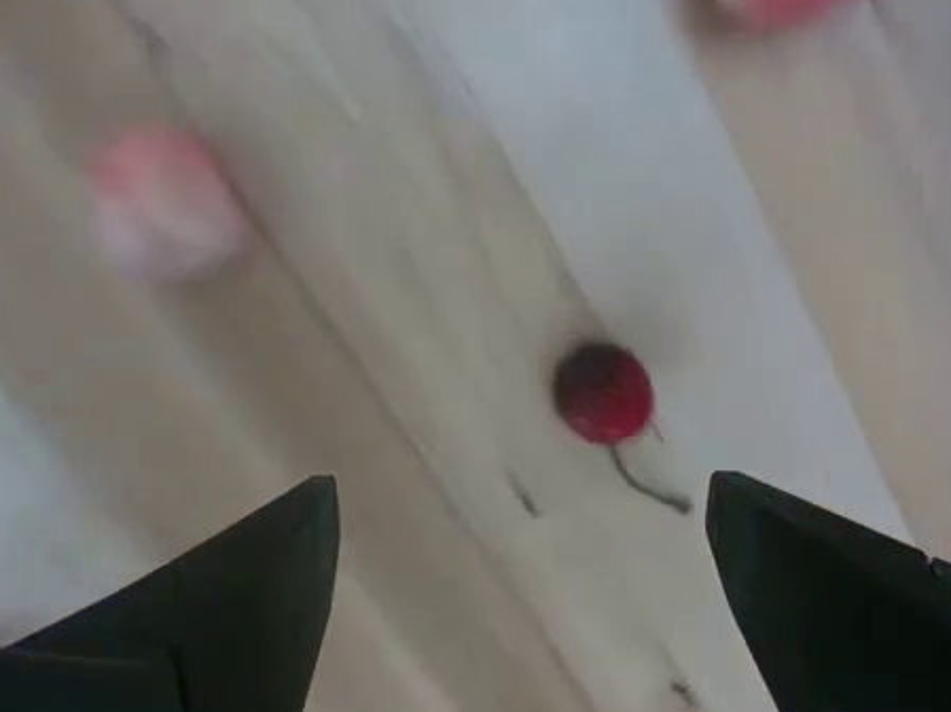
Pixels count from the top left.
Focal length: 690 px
1. In the direction the fingers point, how far is the dark red cherry @ (x=604, y=393) ahead of the jaws? Use a full sentence.
The along-axis distance from the fingertips to the dark red cherry @ (x=604, y=393) works out to 0.045 m.
2. am I lined up on the dark red cherry @ (x=604, y=393) to within 0.04 m
True or false?
True.
